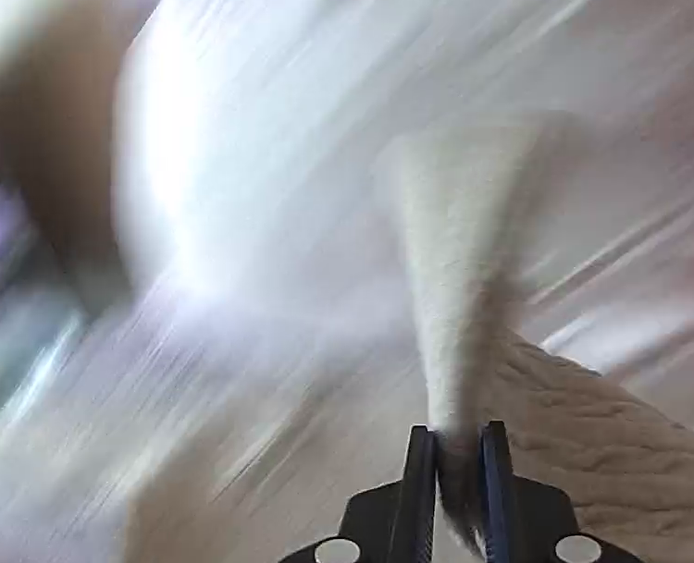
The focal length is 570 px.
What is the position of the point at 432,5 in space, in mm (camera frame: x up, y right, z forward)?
(126, 34, 237)

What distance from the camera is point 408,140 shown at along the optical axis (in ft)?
0.87

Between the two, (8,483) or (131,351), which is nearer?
(8,483)

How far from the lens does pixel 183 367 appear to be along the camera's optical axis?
0.46 metres

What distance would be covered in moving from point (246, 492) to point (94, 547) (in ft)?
0.40

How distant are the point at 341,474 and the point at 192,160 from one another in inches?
8.66

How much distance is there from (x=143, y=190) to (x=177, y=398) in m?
0.16

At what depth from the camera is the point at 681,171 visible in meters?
0.21

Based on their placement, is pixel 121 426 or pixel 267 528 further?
pixel 121 426

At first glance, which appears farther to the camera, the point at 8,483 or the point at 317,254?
the point at 8,483

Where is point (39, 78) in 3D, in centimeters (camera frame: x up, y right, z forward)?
(30.4, -47.9, 74.4)

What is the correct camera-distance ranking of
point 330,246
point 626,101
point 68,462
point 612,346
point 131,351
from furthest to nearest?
point 131,351, point 68,462, point 330,246, point 612,346, point 626,101

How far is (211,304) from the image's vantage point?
0.40m

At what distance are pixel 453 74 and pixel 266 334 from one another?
0.21 m

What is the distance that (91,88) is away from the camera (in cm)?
71.7

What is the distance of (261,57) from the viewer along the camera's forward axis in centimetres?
30.5

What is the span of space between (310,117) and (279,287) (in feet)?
0.35

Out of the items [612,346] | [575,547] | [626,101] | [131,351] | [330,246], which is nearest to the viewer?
[575,547]

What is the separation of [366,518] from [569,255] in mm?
192

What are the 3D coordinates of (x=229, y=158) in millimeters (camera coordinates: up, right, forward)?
(74, -73, 338)

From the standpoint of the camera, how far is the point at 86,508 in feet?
1.17

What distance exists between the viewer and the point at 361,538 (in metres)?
0.09

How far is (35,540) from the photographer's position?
346 mm
